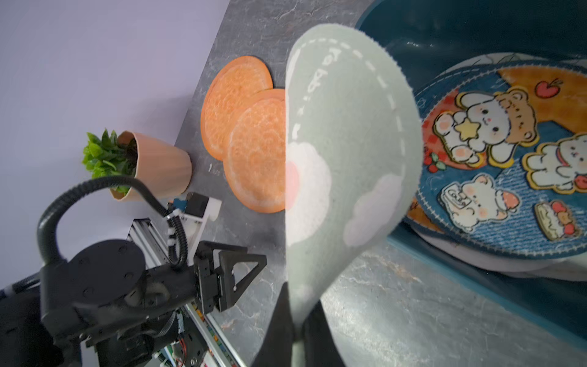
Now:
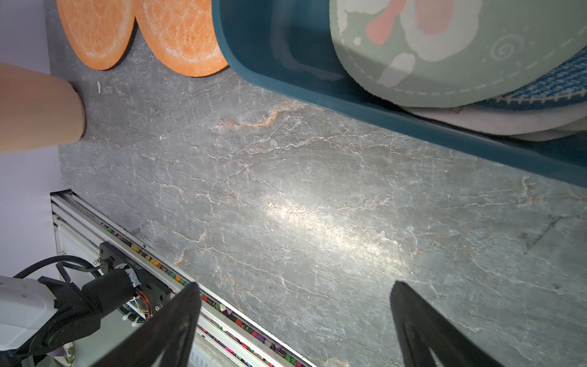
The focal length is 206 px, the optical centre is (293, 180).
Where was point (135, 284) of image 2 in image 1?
[180, 331]
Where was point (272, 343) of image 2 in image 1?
out of view
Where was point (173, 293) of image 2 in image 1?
[210, 350]
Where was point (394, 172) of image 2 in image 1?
[438, 340]
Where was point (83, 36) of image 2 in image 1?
[213, 134]
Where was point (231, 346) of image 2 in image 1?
out of view
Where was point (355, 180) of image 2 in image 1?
[403, 331]
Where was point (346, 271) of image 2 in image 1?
out of view
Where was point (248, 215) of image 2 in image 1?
hidden
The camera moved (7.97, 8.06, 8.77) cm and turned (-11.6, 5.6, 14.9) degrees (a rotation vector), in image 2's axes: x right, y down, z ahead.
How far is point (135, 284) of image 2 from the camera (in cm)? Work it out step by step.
In image 1: (180, 331)
Lens distortion: small, but non-square pixels can throw off triangulation
Depth: about 37.6 cm
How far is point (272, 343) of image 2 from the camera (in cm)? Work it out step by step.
In image 1: out of view, so can't triangulate
Depth: about 29.7 cm
